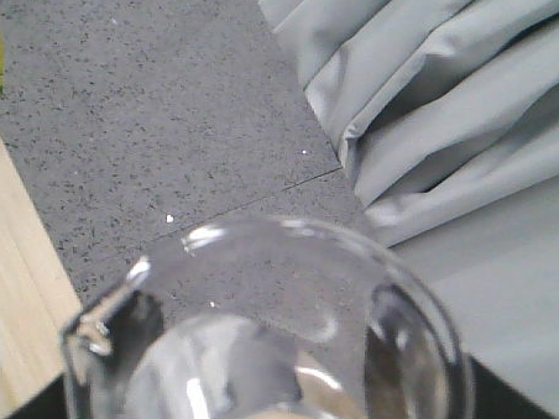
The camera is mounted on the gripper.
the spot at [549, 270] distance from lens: 52 centimeters
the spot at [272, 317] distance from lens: 14 centimeters
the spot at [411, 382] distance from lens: 10 centimeters
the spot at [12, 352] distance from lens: 26 centimeters
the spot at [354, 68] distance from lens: 53 centimeters
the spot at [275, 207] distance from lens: 47 centimeters
